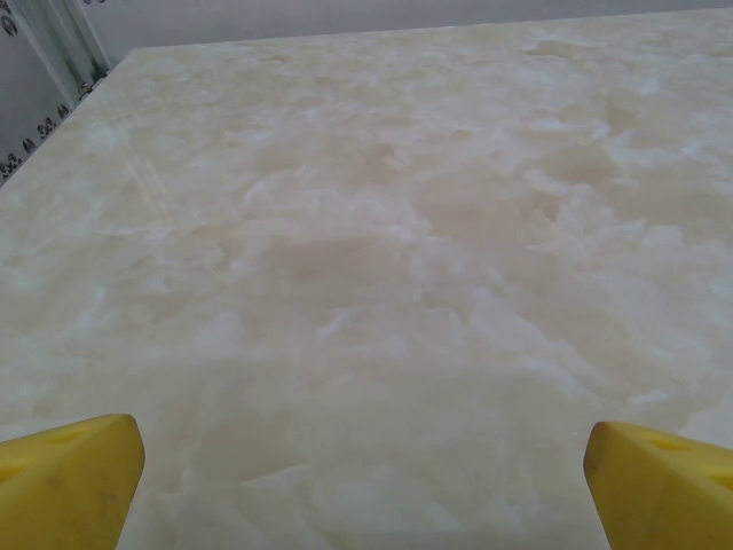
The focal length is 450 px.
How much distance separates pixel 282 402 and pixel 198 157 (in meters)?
0.184

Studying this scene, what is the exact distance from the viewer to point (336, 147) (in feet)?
0.906

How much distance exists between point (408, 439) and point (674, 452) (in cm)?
9.1

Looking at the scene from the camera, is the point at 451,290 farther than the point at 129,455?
Yes

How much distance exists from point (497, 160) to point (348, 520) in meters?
0.197

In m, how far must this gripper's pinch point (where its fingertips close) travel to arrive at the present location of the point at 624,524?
0.051

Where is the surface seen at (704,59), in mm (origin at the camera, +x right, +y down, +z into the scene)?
(234, -149, 302)

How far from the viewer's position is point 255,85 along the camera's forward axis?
1.127ft

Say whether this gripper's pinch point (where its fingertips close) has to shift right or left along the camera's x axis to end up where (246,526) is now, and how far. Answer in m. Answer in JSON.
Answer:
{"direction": "left", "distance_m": 0.036}

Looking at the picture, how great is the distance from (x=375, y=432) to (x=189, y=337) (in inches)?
3.56

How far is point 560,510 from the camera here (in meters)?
0.136

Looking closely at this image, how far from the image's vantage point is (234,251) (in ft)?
0.738

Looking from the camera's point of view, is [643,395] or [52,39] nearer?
[643,395]

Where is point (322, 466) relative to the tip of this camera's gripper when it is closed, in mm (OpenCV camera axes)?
(-13, 29, 58)

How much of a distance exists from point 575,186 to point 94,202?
0.888ft

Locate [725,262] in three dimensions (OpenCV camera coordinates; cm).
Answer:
(15.7, -0.7, 19.0)

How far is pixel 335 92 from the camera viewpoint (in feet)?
1.058

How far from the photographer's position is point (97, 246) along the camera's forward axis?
0.237 meters

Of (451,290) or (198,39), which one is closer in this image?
(451,290)

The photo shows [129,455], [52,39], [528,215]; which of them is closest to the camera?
[129,455]

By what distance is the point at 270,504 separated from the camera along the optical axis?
0.146m

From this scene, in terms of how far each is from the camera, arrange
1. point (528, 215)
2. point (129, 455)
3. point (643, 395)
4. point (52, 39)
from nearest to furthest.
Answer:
point (129, 455) → point (643, 395) → point (528, 215) → point (52, 39)

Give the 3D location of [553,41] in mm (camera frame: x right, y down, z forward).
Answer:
(149, -181, 341)

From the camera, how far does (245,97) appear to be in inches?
13.03

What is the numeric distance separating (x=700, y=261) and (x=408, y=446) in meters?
0.150

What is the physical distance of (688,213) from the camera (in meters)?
0.211

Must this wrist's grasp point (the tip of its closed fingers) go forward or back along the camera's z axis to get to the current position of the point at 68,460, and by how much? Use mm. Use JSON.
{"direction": "back", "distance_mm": 21}
